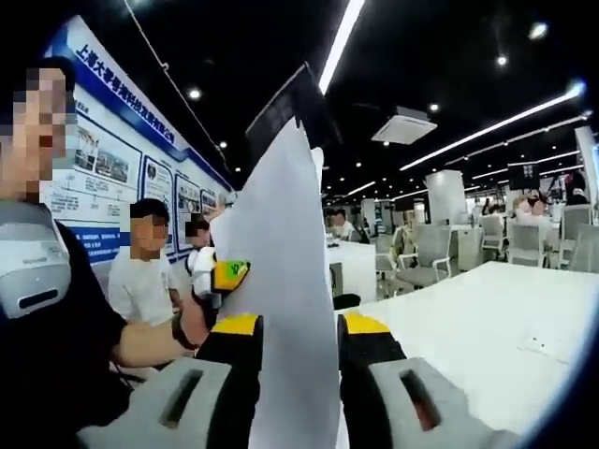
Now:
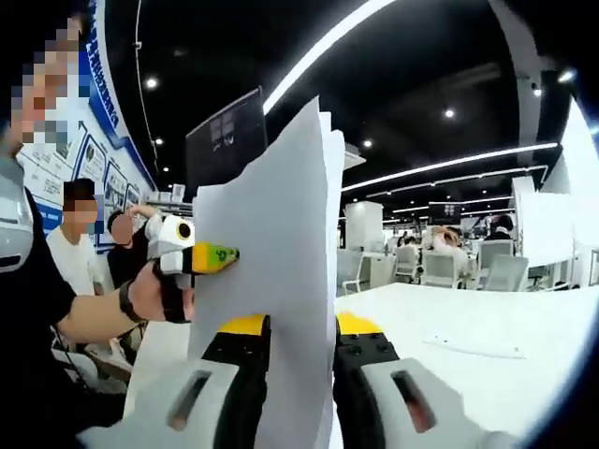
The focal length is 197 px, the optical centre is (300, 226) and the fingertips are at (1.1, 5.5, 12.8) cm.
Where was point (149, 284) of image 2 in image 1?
[193, 311]
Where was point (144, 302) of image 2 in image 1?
[193, 329]
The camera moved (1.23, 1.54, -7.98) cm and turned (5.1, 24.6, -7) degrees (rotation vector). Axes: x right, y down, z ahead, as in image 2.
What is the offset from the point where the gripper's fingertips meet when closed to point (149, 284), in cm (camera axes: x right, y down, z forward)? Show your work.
Same point in image 1: (193, 311)
Lens distortion: too large to triangulate
Estimated depth ≈ 19.7 cm
Right of the camera ≈ -20.1 cm
Down from the camera ≈ 7.7 cm
From the fingertips = (right, down, depth) - fingertips = (-20.1, 7.7, 19.7) - (1.1, 5.5, 12.8) = (-21.2, 2.2, 6.9) cm
Would the fingertips close on that exact spot? no
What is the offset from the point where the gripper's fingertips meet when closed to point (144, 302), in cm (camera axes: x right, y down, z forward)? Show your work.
Same point in image 1: (193, 329)
Lens distortion: too large to triangulate
Estimated depth ≈ 19.4 cm
Right of the camera ≈ -21.5 cm
Down from the camera ≈ 10.5 cm
From the fingertips = (right, down, depth) - fingertips = (-21.5, 10.5, 19.4) - (1.1, 5.5, 12.8) = (-22.6, 5.0, 6.6) cm
Would the fingertips close on that exact spot? no
